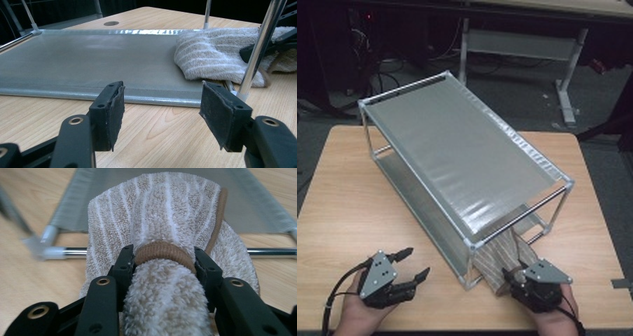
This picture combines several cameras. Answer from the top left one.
**Question:** Could you work out the distance between the towel at 214,52 and pixel 70,63, in mm? A rough figure will do. Just the number.
**Answer:** 257

**Question:** Please compare pixel 118,48 and the towel at 214,52 and say which is nearer to the camera.
**Answer:** towel at 214,52

**Question:** Which of pixel 84,72 or pixel 45,19 is the shorter distance from the camera?
**Answer:** pixel 84,72

**Question:** Can you measure pixel 45,19 to pixel 118,48, in mm? A rough figure will do. Just the number.
**Answer:** 1622

**Question:** what is distance of pixel 221,36 to the camera
(in mm) A rough figure will do. Just the number.
**Answer:** 231

**Question:** which one closer to camera, pixel 284,80 or pixel 221,115?
**Answer:** pixel 221,115

**Question:** Estimate how far from the lens pixel 70,63 is. (in mm) A rough figure will do. Just the number.
**Answer:** 292

**Question:** Pixel 284,80 to pixel 221,115, how far, in mm? A rough figure will do. Just the number.
**Answer:** 224

